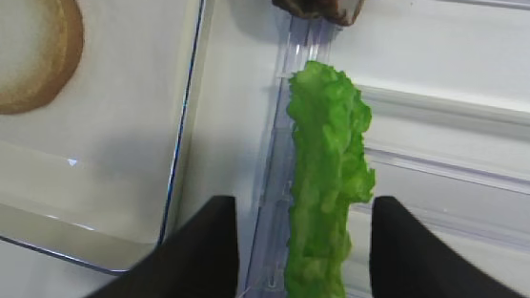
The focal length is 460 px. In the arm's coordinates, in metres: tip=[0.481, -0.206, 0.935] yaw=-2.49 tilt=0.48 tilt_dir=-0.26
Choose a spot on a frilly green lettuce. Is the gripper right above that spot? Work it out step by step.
Frilly green lettuce: pixel (329, 197)
Going straight down, the gripper lands at: (329, 203)
Gap right in the picture ≈ 0.000 m
Gap up in the picture ≈ 0.002 m
Picture right, in the arm's axes = (cos(yaw), sin(yaw)) = (cos(-2.49), sin(-2.49)) = (-0.795, -0.606)
Picture up, in the arm's axes = (-sin(yaw), cos(yaw)) = (0.606, -0.795)
Move = gap right × picture right + gap up × picture up = 0.000 × (-0.795, -0.606) + 0.002 × (0.606, -0.795) = (0.001, -0.002) m
Target = tip + move = (0.481, -0.206) + (0.001, -0.002) = (0.482, -0.208) m
Length of the move = √(0.001² + (-0.002)²) = 0.002 m
Lined up (within 0.02 m)? 0.002 < 0.02, so yes
